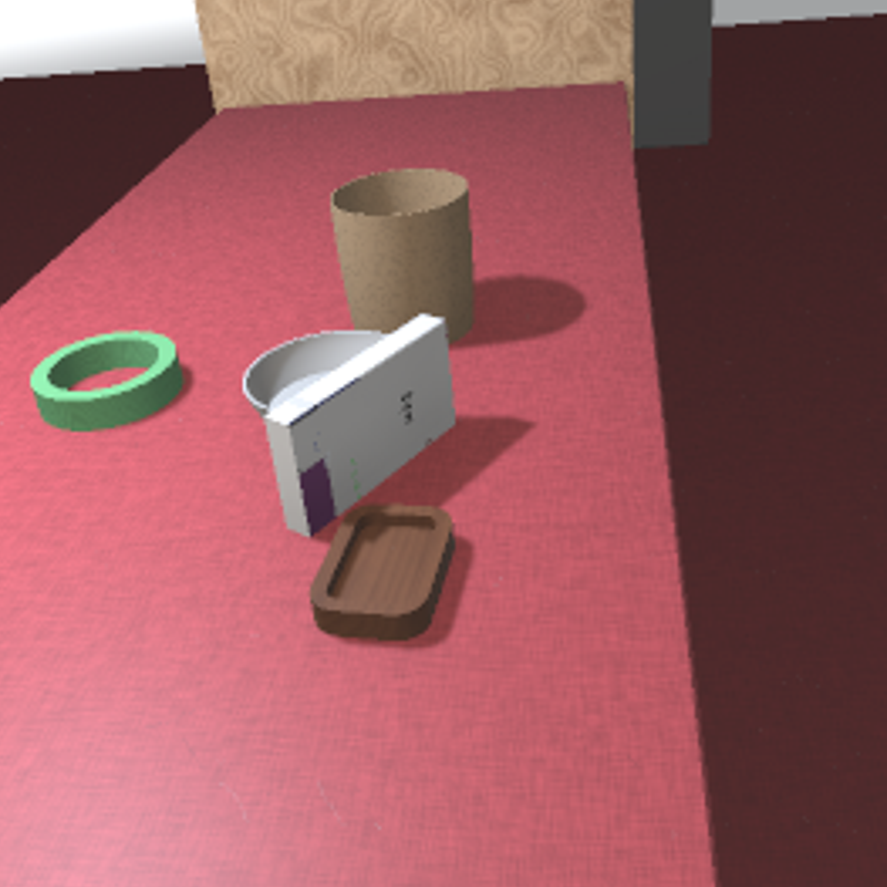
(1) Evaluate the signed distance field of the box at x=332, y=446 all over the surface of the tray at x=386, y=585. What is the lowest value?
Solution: Approximately 0.02 metres
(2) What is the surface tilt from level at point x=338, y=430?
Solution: Approximately 90 deg
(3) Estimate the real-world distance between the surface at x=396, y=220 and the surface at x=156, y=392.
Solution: Approximately 0.20 metres
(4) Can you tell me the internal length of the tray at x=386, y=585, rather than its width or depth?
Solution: Approximately 0.07 metres
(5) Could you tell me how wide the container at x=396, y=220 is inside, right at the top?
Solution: Approximately 0.09 metres
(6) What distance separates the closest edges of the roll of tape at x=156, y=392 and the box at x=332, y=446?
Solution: Approximately 0.17 metres
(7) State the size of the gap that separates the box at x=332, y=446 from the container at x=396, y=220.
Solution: Approximately 0.09 metres
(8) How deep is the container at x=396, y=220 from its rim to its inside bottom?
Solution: Approximately 0.10 metres
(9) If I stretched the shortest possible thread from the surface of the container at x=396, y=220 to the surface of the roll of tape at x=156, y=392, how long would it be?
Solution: Approximately 0.13 metres
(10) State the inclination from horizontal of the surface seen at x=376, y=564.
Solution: Approximately 0 deg
